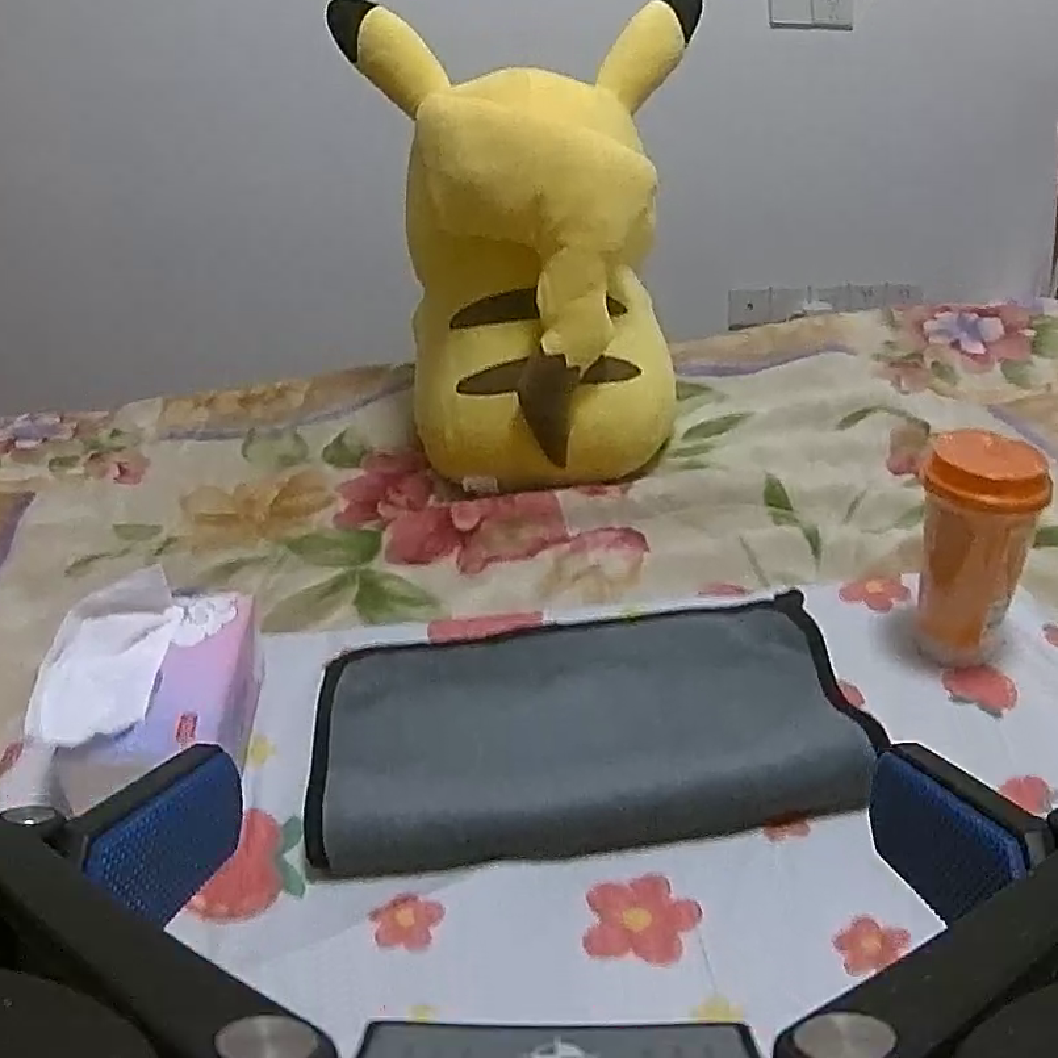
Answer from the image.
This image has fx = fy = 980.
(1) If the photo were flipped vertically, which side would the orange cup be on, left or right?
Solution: right
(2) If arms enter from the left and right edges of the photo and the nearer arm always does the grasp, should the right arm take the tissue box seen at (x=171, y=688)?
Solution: no
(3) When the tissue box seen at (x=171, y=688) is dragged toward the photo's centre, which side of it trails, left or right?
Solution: left
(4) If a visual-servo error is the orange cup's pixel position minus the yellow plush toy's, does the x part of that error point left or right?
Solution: right
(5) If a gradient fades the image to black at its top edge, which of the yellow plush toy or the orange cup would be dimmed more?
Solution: the yellow plush toy
